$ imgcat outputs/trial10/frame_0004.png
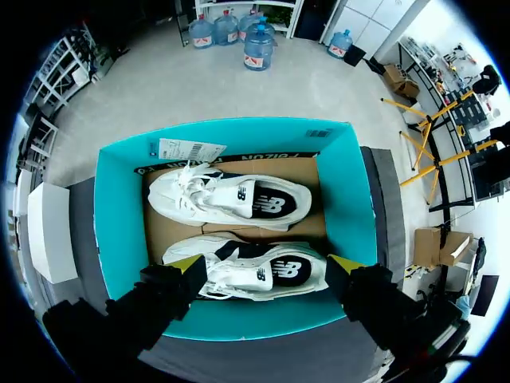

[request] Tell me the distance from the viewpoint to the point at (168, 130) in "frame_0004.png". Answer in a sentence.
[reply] The depth of the point at (168, 130) in "frame_0004.png" is 18.2 centimetres.
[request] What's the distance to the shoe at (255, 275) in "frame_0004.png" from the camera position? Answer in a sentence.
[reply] The shoe at (255, 275) in "frame_0004.png" sits 22.3 centimetres from the camera.
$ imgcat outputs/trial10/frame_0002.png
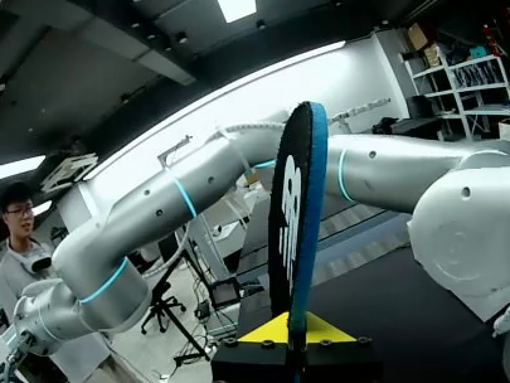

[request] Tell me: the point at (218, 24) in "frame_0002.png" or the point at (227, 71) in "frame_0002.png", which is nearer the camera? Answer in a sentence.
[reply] Of the point at (218, 24) in "frame_0002.png" and the point at (227, 71) in "frame_0002.png", the one in front from the camera's view is the point at (218, 24) in "frame_0002.png".
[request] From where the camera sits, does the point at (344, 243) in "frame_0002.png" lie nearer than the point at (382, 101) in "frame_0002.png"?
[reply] Yes.
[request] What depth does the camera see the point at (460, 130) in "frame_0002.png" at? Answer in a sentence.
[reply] Relative to the camera, the point at (460, 130) in "frame_0002.png" sits at a depth of 361.8 centimetres.
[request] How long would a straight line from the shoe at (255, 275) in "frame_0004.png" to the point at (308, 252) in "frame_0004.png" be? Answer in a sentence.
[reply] As the crow flies, the shoe at (255, 275) in "frame_0004.png" to the point at (308, 252) in "frame_0004.png" is 8.9 centimetres.
